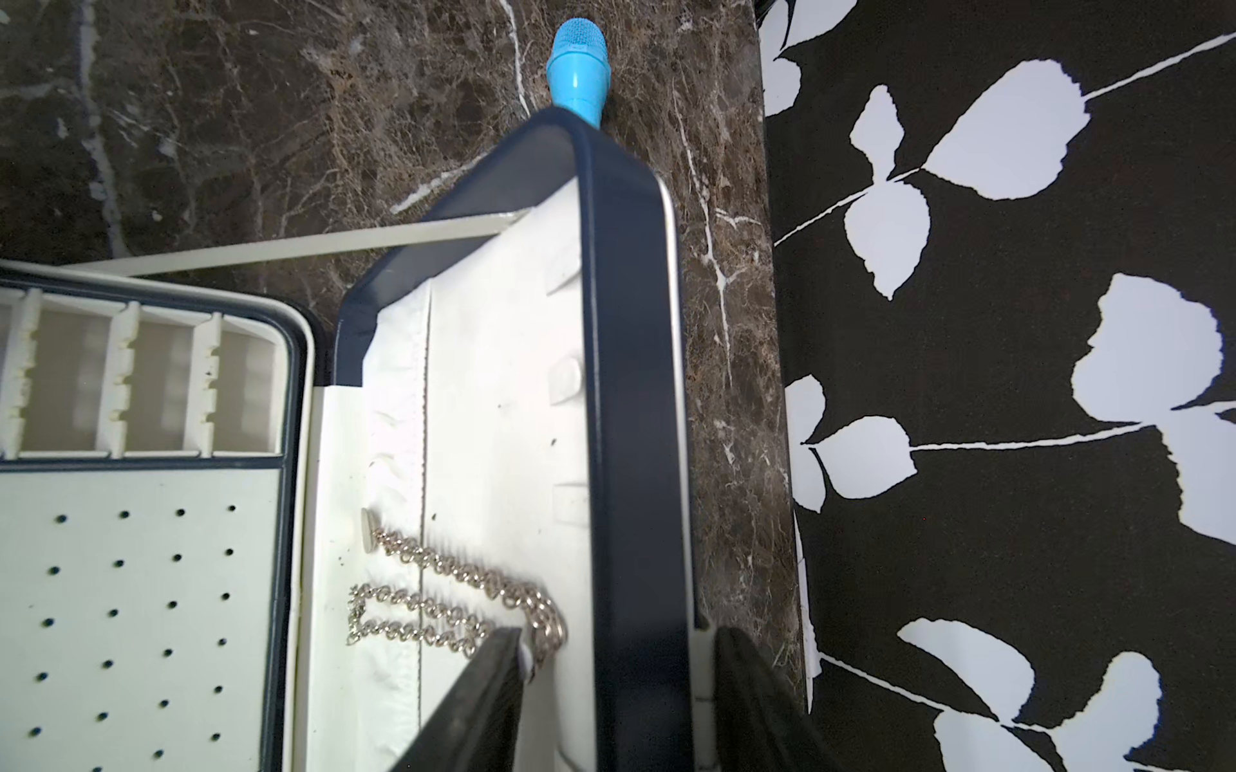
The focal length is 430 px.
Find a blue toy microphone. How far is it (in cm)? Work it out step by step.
Location: (577, 68)
Edges: (548, 62), (610, 78)
Size in pixels = √((610 - 548)² + (78 - 62)²) = 64 px
Real size ≈ 4.7 cm
Distance from the camera = focal length · real size / size in pixels = 430 · 4.7 / 64 = 31.6 cm
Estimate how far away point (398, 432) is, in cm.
17.2
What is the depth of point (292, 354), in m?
0.182
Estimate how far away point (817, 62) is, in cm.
47.7
